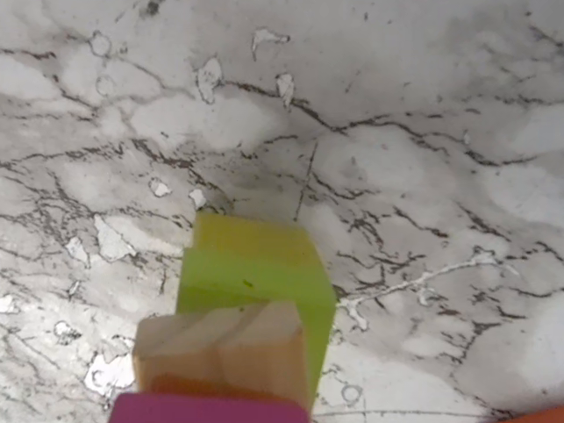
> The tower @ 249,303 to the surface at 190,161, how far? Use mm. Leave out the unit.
49
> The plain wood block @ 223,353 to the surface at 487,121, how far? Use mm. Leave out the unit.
94
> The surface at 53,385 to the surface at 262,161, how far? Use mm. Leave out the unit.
84
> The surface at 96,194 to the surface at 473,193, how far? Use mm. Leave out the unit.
97
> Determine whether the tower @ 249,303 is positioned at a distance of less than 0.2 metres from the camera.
Yes.
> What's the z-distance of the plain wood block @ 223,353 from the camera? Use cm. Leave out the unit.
9.5
